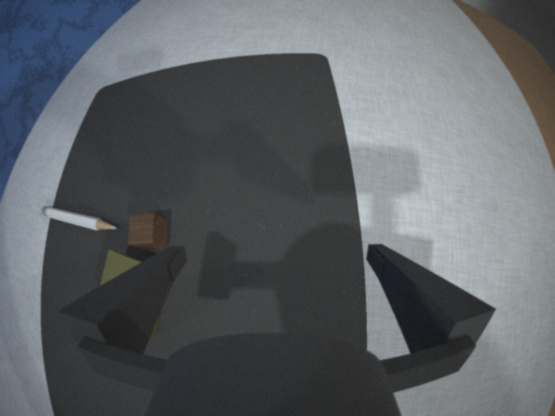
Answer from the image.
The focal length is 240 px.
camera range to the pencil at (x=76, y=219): 16.6 centimetres
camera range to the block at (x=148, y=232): 14.8 centimetres
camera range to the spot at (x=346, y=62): 22.9 centimetres
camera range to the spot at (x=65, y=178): 19.5 centimetres
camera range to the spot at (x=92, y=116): 22.4 centimetres
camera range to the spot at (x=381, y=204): 17.1 centimetres
